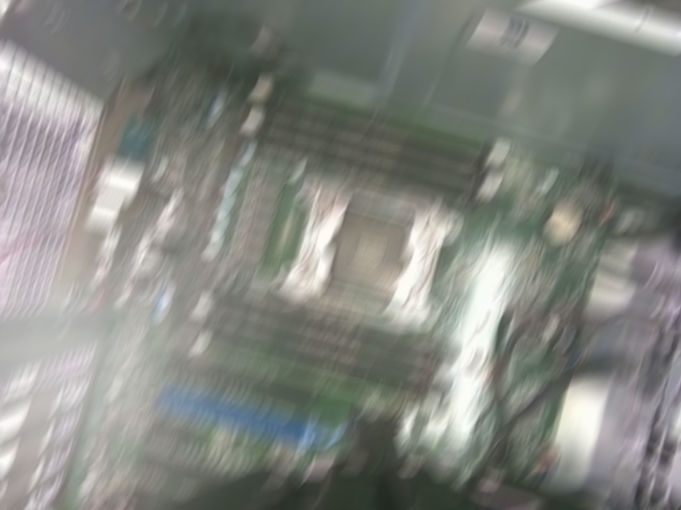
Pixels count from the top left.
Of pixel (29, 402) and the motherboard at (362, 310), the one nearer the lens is pixel (29, 402).
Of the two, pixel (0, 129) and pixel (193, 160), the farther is pixel (193, 160).
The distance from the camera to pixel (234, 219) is 29.3 cm.
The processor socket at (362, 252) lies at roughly 29.0 cm from the camera.
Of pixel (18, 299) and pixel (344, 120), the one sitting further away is pixel (344, 120).
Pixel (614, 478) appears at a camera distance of 30.3 cm.
